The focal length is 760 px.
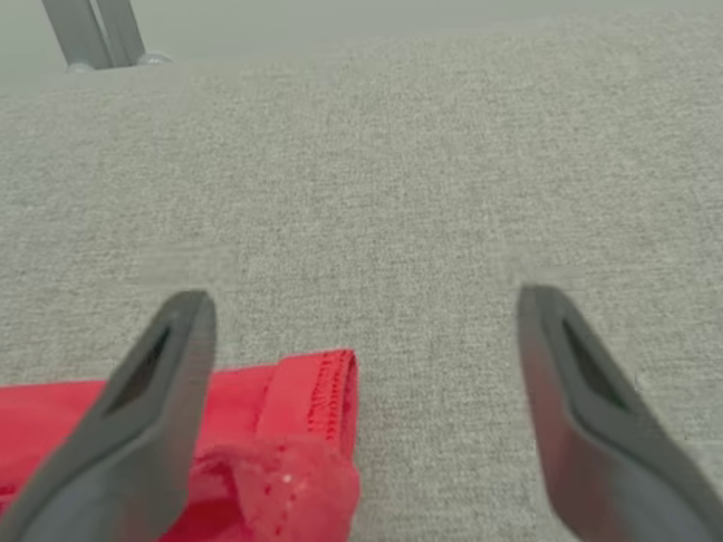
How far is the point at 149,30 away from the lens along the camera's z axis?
2.240 ft

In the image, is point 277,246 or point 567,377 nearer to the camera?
point 567,377

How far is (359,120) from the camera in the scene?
308mm

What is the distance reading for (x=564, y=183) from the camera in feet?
0.860

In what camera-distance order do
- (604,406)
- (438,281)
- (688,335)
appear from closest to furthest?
(604,406) < (688,335) < (438,281)

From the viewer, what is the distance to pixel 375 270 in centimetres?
23.6

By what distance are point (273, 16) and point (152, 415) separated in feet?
2.109

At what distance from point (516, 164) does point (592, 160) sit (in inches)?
1.04

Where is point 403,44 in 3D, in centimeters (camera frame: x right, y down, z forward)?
(2.0, -11.2, 37.7)

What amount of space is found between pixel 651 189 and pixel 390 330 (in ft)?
0.344

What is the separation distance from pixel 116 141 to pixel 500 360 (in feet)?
0.638

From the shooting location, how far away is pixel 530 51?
351 mm

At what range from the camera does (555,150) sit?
0.278 metres

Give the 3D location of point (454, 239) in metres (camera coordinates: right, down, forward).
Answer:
(0.029, -0.010, 0.245)

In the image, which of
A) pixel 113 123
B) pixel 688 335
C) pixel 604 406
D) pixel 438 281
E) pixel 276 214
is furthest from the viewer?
pixel 113 123

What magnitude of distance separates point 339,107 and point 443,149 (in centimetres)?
5.8

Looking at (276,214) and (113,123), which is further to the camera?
(113,123)

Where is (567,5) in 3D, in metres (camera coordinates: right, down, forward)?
(0.180, -0.232, 0.670)

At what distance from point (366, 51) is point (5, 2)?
450mm

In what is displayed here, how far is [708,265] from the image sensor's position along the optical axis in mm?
227

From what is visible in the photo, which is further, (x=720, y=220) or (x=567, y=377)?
(x=720, y=220)

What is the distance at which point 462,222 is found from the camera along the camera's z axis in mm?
251

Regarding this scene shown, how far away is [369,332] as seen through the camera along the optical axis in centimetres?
21.7
